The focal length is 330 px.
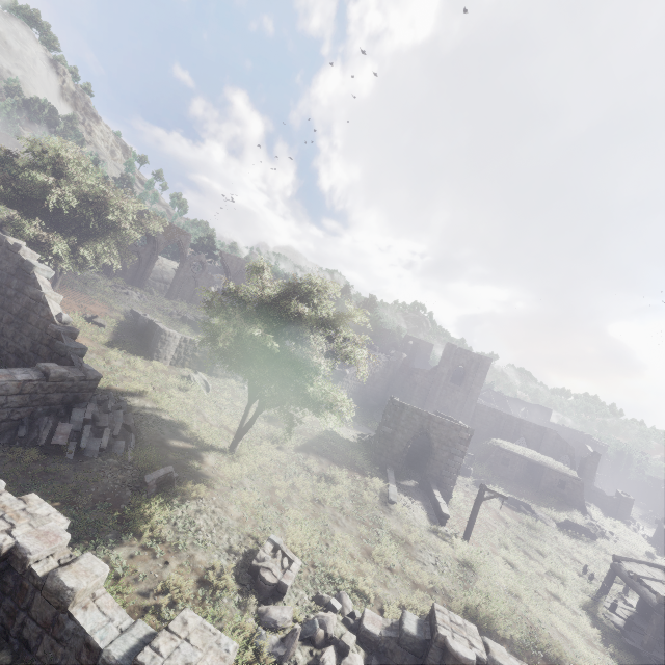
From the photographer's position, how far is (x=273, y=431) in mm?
21766

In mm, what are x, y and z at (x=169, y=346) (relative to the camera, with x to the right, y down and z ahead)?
(-11738, 1013, 24000)

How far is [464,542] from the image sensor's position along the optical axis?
1842 centimetres

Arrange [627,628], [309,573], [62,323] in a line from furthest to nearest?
[627,628], [62,323], [309,573]

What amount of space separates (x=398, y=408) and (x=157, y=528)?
57.5 ft

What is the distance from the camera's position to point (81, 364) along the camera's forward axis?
43.1 feet

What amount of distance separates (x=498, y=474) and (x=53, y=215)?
139 ft

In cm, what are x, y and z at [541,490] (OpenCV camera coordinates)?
(2104, 1592, 3341)

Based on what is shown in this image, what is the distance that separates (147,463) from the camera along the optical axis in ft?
40.8

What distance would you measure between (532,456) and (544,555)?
44.4 ft

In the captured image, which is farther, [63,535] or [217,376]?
[217,376]

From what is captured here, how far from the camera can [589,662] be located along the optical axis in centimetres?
1306

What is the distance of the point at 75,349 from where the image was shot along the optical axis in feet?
43.9

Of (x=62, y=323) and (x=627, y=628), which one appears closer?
(x=62, y=323)

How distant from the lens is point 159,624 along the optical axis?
775 centimetres

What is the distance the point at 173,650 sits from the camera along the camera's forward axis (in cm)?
571

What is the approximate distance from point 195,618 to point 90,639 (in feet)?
5.65

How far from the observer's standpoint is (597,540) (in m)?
27.4

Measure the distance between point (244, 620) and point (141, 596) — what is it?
262 cm

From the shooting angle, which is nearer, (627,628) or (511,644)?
(511,644)

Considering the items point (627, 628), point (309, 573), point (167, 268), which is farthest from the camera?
point (167, 268)

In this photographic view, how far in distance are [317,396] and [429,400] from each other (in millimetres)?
33223

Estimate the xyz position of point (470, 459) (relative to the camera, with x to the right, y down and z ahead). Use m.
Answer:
(14.88, 13.76, 35.94)
